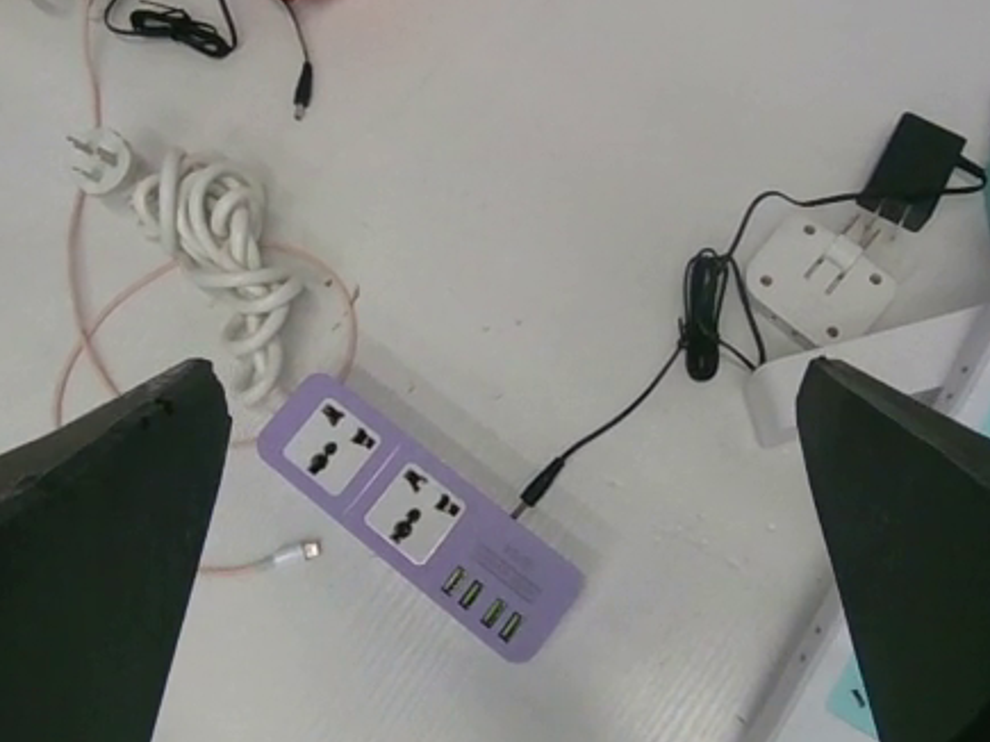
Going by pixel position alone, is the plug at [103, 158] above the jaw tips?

yes

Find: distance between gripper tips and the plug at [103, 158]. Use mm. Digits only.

396

